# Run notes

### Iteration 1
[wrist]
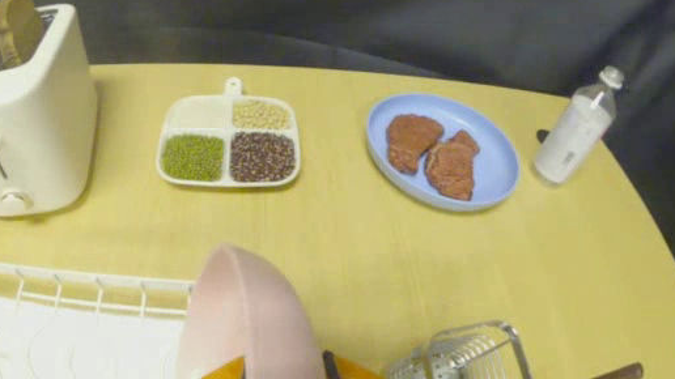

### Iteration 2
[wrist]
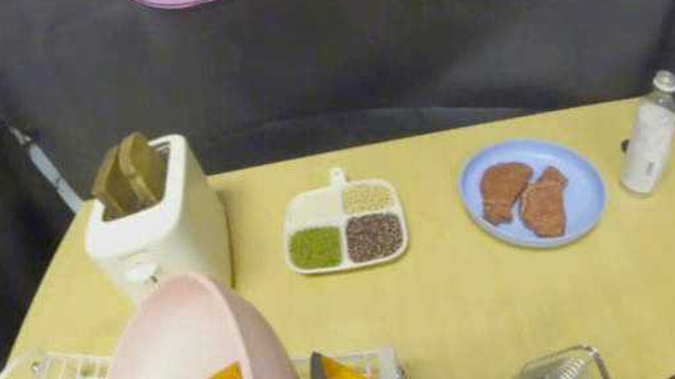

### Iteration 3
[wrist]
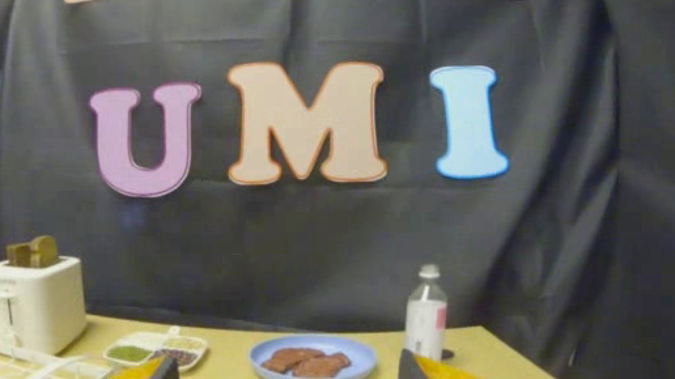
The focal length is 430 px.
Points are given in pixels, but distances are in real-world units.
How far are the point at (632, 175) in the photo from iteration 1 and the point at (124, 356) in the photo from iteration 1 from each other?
Roughly 115.4 cm in a straight line.
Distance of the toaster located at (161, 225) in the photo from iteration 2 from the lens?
Estimated at 41.6 cm.
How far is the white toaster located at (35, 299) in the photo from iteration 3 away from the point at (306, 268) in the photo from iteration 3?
approx 58.6 cm
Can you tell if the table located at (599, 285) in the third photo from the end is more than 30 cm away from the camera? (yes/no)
yes
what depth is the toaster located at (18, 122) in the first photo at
I'd say 28.2 cm.
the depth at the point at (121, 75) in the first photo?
That's 58.8 cm.
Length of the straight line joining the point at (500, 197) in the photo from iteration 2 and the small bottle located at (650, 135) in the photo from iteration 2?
I'd say 23.2 cm.
